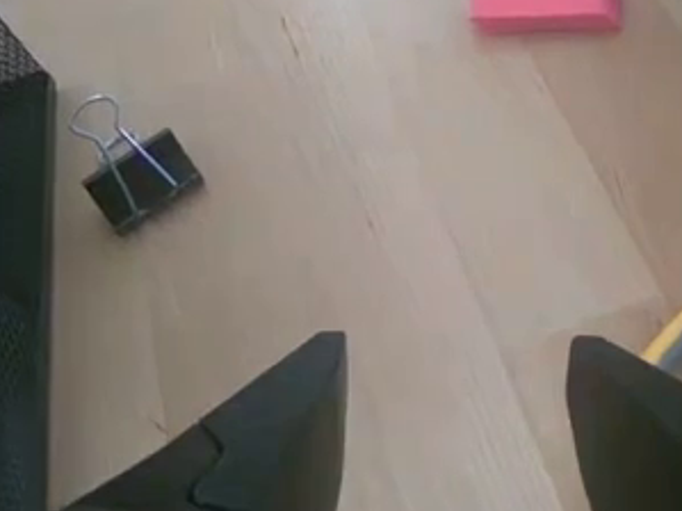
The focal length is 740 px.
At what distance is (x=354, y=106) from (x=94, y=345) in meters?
0.112

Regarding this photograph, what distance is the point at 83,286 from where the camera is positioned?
0.232 metres

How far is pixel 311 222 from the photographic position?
22.6cm

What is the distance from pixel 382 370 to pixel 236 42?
144 mm

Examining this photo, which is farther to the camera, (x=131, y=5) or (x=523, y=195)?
(x=131, y=5)

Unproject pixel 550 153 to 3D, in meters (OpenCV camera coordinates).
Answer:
(0.064, -0.031, 0.221)

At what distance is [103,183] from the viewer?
238mm

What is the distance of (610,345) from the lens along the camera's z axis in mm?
100

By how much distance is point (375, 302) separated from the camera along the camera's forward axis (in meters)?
0.207

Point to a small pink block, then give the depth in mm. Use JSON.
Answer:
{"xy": [544, 3], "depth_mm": 246}

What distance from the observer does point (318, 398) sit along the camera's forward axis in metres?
0.084

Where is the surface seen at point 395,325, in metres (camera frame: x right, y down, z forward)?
(0.015, 0.019, 0.202)

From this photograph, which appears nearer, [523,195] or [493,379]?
[493,379]

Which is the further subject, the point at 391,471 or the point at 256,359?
the point at 256,359

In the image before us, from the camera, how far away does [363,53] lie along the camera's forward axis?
0.851 ft

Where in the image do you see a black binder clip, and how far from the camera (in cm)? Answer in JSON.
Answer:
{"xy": [135, 172], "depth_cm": 24.0}

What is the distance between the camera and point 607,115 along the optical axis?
0.734ft

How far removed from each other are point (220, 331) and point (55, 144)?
10.4 centimetres

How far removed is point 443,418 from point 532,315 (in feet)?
0.121
